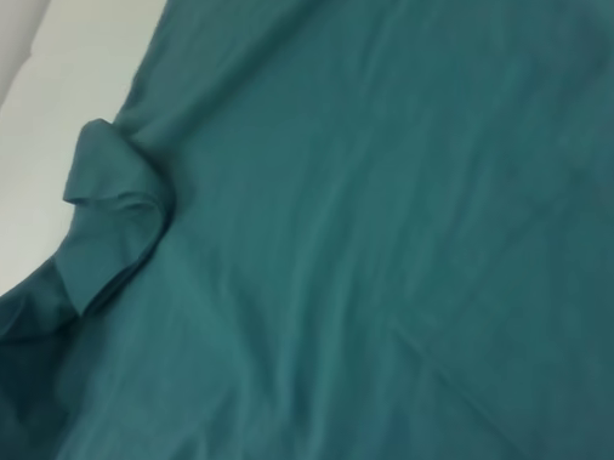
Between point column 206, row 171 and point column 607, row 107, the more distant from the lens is point column 206, row 171.
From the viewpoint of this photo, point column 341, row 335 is 31.8 centimeters away.
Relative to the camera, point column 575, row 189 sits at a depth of 26.7 centimeters.
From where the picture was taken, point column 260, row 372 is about 34.4 centimeters away.
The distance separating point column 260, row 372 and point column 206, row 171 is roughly 15.8 centimeters.
